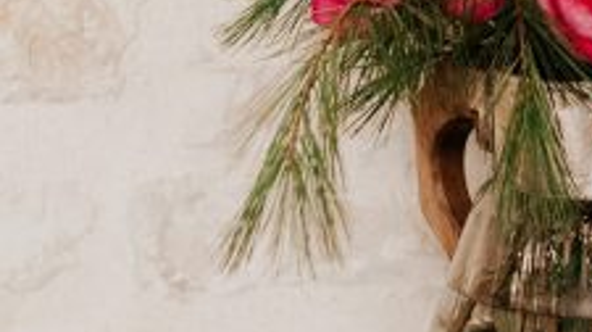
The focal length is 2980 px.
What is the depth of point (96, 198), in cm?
159.0
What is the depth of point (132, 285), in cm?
160.0
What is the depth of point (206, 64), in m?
1.591
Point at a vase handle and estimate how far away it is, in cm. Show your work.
Pixel: (445, 156)
Opposite edges: (448, 72), (448, 256)
Span in pixels = 256 - 72 = 184 px
True span ≈ 9.3 cm
Distance from the camera = focal length * true span / span in pixels = 2980 * 9.3 / 184 = 150.6 cm
